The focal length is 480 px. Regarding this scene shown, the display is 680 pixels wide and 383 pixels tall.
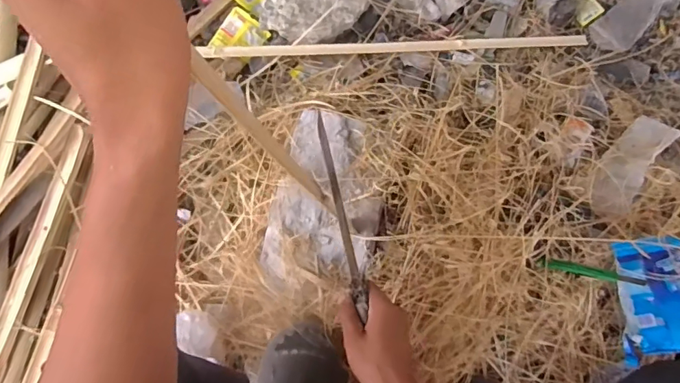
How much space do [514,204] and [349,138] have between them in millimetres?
327

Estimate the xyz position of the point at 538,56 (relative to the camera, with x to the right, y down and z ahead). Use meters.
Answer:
(0.455, -0.309, 1.064)

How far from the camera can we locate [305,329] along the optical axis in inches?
33.16

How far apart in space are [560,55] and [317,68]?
22.44 inches

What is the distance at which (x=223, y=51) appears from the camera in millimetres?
1042

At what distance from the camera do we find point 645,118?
97.4 centimetres

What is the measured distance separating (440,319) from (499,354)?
0.12 m

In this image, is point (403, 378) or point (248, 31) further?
point (248, 31)

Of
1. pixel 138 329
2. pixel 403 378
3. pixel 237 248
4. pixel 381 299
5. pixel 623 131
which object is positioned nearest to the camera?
pixel 138 329

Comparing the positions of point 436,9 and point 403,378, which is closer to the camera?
point 403,378

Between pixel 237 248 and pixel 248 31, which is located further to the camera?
pixel 248 31

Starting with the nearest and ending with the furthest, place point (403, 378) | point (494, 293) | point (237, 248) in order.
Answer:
point (403, 378)
point (494, 293)
point (237, 248)

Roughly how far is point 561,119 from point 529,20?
282mm

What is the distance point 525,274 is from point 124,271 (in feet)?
2.39

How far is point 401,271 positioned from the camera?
82.2cm

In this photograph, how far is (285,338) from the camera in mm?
848

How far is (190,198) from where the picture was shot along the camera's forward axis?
95.7cm

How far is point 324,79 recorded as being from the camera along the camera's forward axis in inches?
41.88

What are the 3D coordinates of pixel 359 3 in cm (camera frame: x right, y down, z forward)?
(4.6, -42.5, 106.7)

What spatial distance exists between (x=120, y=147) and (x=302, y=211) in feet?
2.15

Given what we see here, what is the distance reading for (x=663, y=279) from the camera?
802 mm

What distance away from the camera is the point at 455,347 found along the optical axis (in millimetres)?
783

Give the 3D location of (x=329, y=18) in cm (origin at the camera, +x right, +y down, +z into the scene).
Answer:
(-2.2, -38.4, 105.1)
